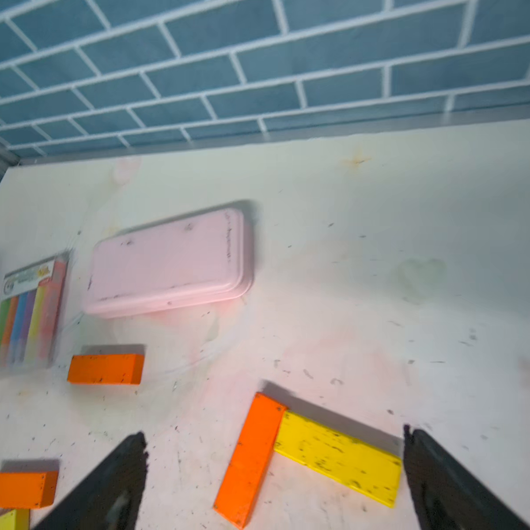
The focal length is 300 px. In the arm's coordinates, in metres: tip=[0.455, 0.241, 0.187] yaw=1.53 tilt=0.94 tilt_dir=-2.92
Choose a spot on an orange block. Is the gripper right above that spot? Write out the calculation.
Orange block: at (253, 451)
Spot straight below the gripper: (336, 434)
Offset right in the picture: about -0.066 m
Offset up in the picture: about -0.014 m
Picture right, in the arm's axes = (cos(yaw), sin(yaw)) = (cos(1.53), sin(1.53)) = (0.041, 0.999)
Picture up, in the arm's axes = (-sin(yaw), cos(yaw)) = (-0.999, 0.041)
Move = offset right * picture right + offset up * picture up = -0.066 * (0.041, 0.999) + (-0.014) * (-0.999, 0.041) = (0.011, -0.067) m
Goal = tip + move = (0.455, 0.241) + (0.011, -0.067) = (0.466, 0.174) m
Distance to move = sqrt(0.011^2 + (-0.067)^2) = 0.068 m
Lined up (within 0.02 m)? 0.068 >= 0.02, so no
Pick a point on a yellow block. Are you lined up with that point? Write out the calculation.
Yellow block: at (365, 468)
Spot straight below the gripper: (336, 434)
Offset right in the picture: about 0.020 m
Offset up in the picture: about -0.020 m
Picture right, in the arm's axes = (cos(yaw), sin(yaw)) = (cos(1.53), sin(1.53)) = (0.041, 0.999)
Picture up, in the arm's axes = (-sin(yaw), cos(yaw)) = (-0.999, 0.041)
Move = offset right * picture right + offset up * picture up = 0.020 * (0.041, 0.999) + (-0.020) * (-0.999, 0.041) = (0.021, 0.019) m
Goal = tip + move = (0.455, 0.241) + (0.021, 0.019) = (0.476, 0.260) m
Distance to move = sqrt(0.021^2 + 0.019^2) = 0.028 m
Lined up (within 0.02 m)? 0.028 >= 0.02, so no
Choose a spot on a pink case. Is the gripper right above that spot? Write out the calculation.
Pink case: at (179, 263)
Spot straight below the gripper: (336, 434)
Offset right in the picture: about -0.144 m
Offset up in the picture: about 0.145 m
Picture right, in the arm's axes = (cos(yaw), sin(yaw)) = (cos(1.53), sin(1.53)) = (0.041, 0.999)
Picture up, in the arm's axes = (-sin(yaw), cos(yaw)) = (-0.999, 0.041)
Move = offset right * picture right + offset up * picture up = -0.144 * (0.041, 0.999) + 0.145 * (-0.999, 0.041) = (-0.151, -0.138) m
Goal = tip + move = (0.455, 0.241) + (-0.151, -0.138) = (0.304, 0.103) m
Distance to move = sqrt((-0.151)^2 + (-0.138)^2) = 0.205 m
Lined up (within 0.02 m)? 0.205 >= 0.02, so no
